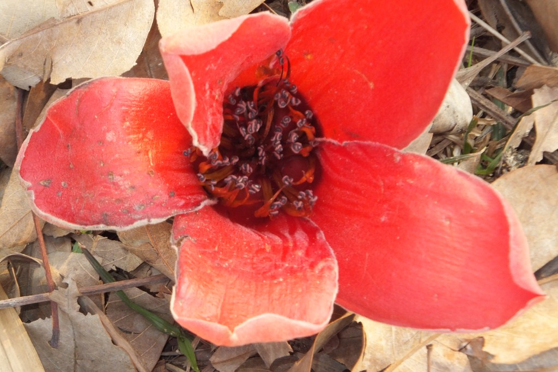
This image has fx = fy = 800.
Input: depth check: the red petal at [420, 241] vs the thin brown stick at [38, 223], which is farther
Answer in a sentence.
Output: The thin brown stick is further away.
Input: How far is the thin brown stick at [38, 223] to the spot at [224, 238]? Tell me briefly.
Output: 0.086 m or so.
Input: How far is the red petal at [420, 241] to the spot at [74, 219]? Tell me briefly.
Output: Straight line: 0.115 m.
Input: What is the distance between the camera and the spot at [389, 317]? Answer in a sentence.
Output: Its depth is about 0.259 m.
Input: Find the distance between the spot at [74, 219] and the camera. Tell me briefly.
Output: Looks like 0.268 m.
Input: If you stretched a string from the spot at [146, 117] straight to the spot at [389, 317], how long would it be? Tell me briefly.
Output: About 0.106 m.
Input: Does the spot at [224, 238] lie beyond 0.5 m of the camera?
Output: Nope.
